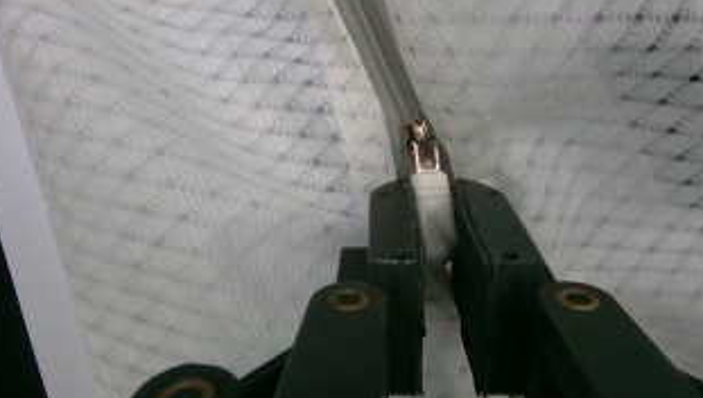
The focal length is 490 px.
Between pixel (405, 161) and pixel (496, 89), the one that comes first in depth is pixel (405, 161).
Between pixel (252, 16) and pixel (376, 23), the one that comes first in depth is pixel (376, 23).
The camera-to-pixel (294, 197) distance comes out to 12.8 cm.
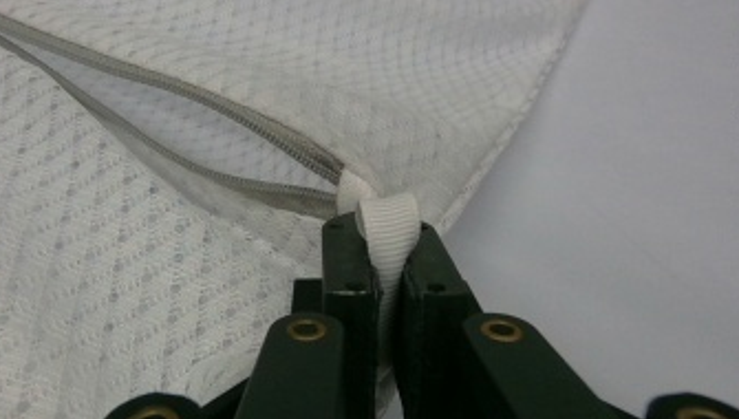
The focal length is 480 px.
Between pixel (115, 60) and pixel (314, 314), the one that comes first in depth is pixel (314, 314).
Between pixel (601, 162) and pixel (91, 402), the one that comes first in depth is pixel (91, 402).
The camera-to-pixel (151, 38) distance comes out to 17.6 cm.
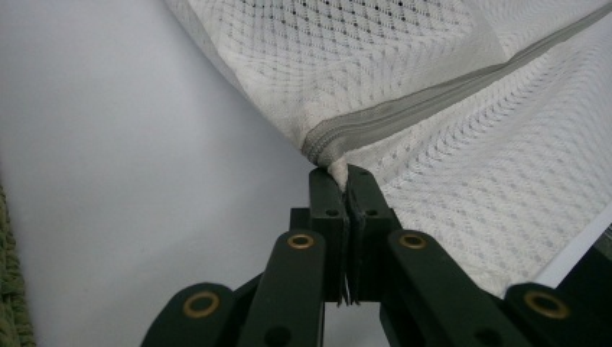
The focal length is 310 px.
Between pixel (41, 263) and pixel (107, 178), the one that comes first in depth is pixel (41, 263).
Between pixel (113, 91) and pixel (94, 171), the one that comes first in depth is pixel (94, 171).
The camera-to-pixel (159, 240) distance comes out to 12.5 cm.
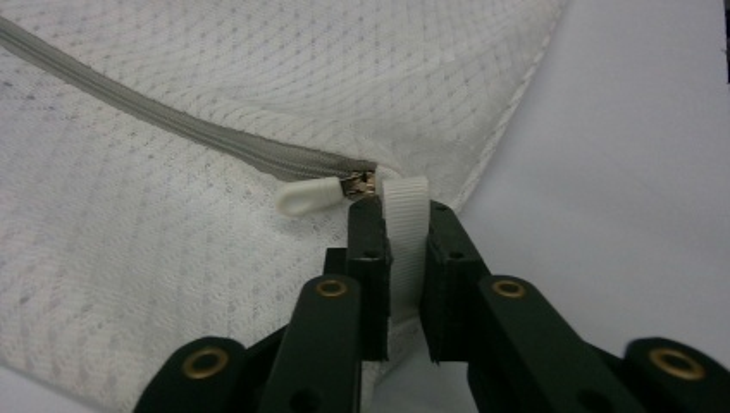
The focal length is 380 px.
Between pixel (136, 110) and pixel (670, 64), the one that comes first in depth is pixel (136, 110).
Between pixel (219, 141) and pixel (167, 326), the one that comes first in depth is pixel (167, 326).
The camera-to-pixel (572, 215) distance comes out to 12.5 cm.
